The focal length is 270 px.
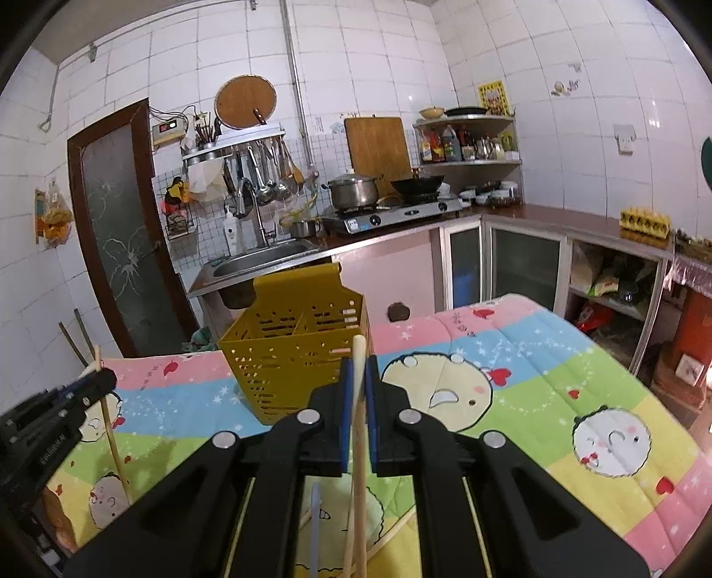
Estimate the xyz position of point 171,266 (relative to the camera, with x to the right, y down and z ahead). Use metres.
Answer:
(-1.107, -0.150, 1.361)

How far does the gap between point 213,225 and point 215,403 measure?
134.9cm

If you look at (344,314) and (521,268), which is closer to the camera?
(344,314)

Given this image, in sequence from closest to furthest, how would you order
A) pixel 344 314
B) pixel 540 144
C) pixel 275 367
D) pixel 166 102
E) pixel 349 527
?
1. pixel 349 527
2. pixel 275 367
3. pixel 344 314
4. pixel 166 102
5. pixel 540 144

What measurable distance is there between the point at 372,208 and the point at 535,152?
1.254m

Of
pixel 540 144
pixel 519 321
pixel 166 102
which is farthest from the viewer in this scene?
pixel 540 144

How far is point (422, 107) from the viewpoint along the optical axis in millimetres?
1696

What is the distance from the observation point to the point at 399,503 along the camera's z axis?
0.610 feet

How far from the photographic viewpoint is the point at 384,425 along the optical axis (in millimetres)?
68

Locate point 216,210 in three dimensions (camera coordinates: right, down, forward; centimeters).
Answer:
(-81.1, -47.3, 138.3)

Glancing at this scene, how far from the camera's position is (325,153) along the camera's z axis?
5.050ft

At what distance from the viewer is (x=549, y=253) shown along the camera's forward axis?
108.4 centimetres

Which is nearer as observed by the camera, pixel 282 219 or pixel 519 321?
pixel 519 321

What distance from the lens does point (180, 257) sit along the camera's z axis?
4.495 ft

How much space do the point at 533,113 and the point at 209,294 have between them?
2.198 meters

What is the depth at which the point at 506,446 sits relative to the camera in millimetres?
52

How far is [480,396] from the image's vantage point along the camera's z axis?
27.7 cm

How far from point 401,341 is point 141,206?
1.641 meters

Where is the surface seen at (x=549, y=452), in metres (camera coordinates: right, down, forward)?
(0.182, 0.152, 0.178)

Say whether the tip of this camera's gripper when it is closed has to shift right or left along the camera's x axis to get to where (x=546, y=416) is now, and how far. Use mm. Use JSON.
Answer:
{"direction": "right", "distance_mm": 199}

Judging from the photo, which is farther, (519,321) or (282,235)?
(282,235)

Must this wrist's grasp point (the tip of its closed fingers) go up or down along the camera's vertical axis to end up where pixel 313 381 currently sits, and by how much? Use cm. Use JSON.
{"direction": "down", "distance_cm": 5.5}

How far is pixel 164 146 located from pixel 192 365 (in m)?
1.441

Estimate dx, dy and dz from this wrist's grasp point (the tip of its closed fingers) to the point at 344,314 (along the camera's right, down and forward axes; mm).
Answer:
(-15, -10, 191)

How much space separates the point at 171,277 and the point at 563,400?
1.786 meters

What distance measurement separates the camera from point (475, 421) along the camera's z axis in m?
0.247

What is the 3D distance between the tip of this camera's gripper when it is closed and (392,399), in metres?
0.051
